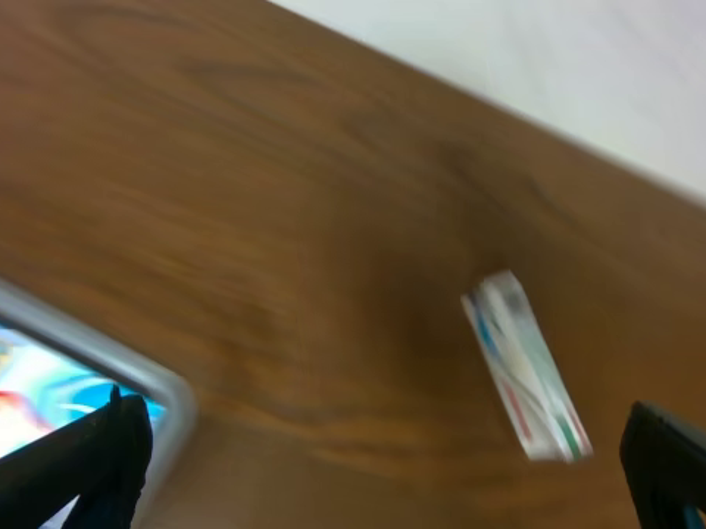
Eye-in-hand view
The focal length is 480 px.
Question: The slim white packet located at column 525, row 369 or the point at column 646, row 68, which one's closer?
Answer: the slim white packet located at column 525, row 369

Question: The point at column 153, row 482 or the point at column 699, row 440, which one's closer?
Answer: the point at column 699, row 440

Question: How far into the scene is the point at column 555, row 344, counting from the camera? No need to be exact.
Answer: 15 inches

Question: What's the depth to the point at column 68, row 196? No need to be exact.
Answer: 13 inches

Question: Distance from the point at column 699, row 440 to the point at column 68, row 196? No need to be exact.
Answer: 15 inches

